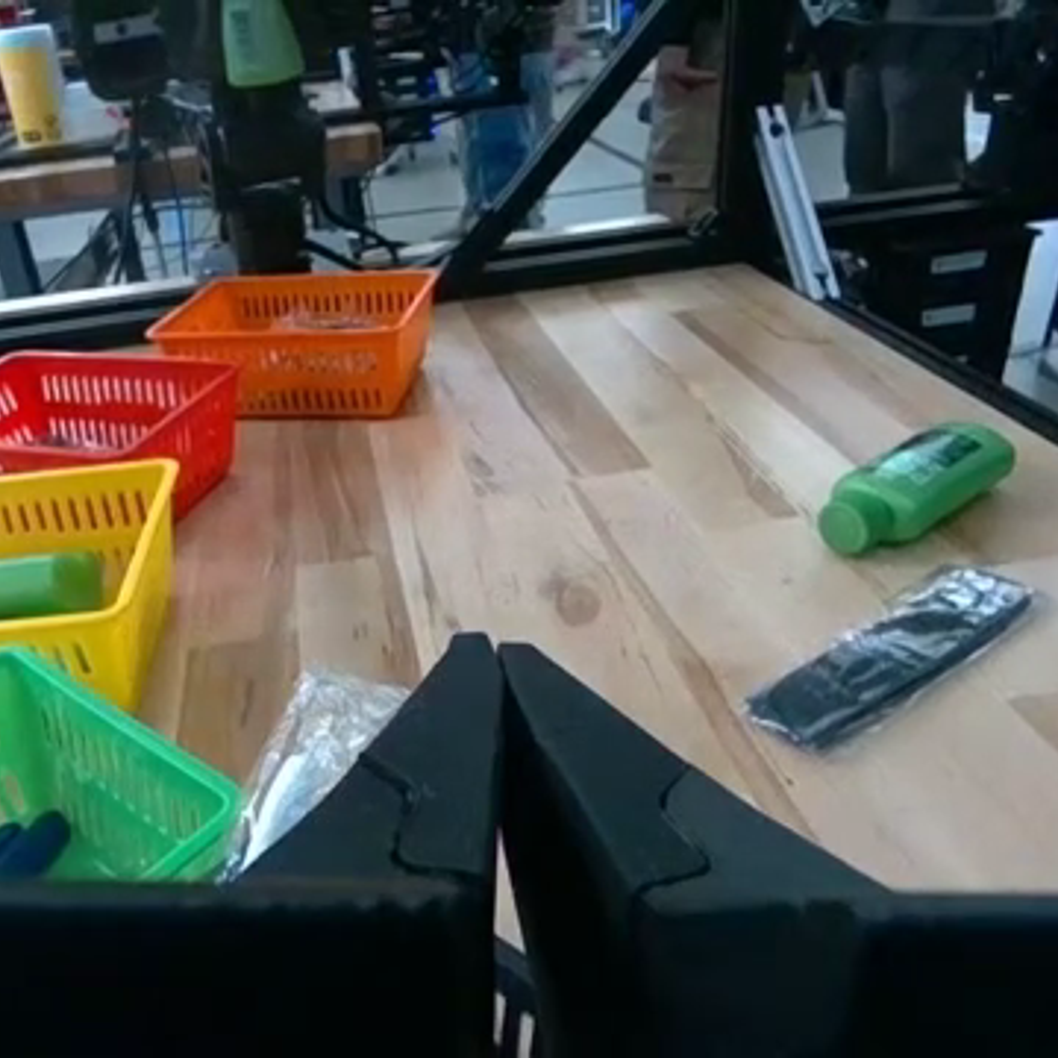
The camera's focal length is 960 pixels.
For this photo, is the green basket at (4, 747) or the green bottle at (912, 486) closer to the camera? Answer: The green basket is the nearer one.
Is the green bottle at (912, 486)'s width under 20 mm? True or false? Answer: false
